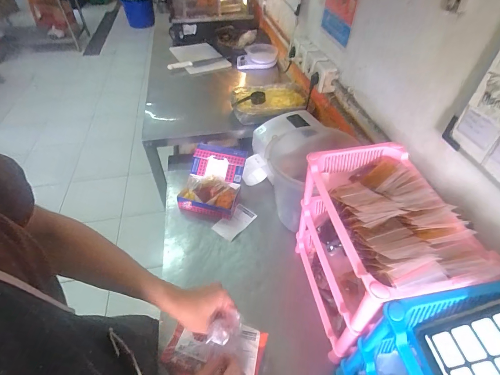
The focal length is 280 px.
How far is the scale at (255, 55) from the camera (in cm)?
151.1
